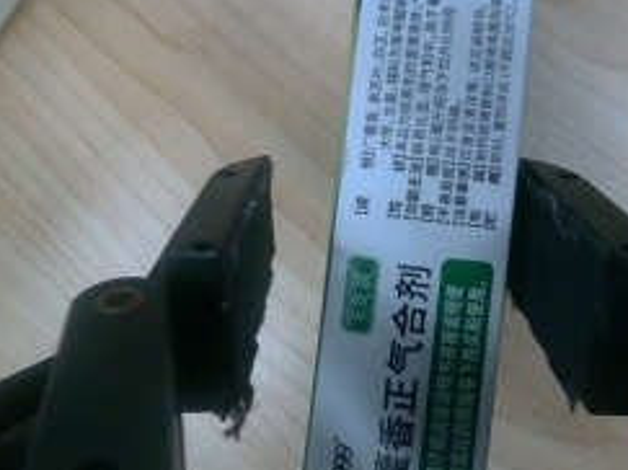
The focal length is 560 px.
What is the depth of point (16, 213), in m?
0.18
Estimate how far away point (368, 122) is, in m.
0.09
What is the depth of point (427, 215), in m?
0.09
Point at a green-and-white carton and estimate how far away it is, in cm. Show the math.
Pixel: (425, 200)
Endpoints: (345, 169), (512, 187)
Span in pixels = √((512 − 345)² + (187 − 169)²) = 168 px
Actual span ≈ 2.6 cm
Distance from the camera = focal length × actual span / span in pixels = 560 × 2.6 / 168 = 8.7 cm
